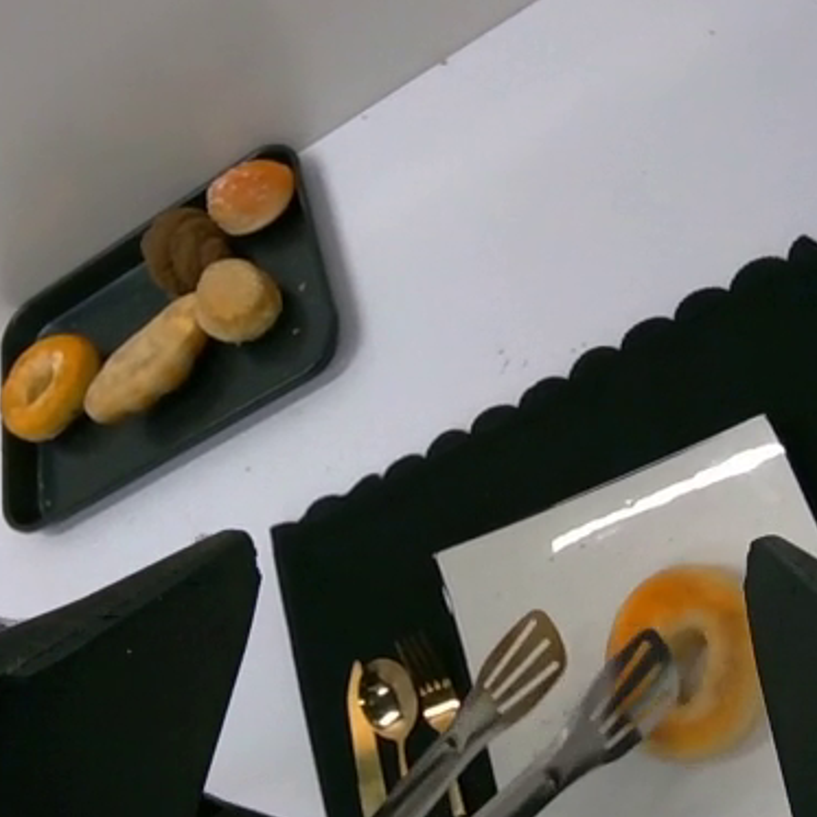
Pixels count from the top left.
Which side edge, left or right, could the orange bun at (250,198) reach with the shorter sideways trip?
Answer:
Left.
Of the two upright gridlines in a rule-of-thirds overlay, which one, right or left, is closer to the orange bun?
Answer:
Left.
Is it true that the part of the tray at (104,298) is anywhere but the left half of the image?
Answer:
No.
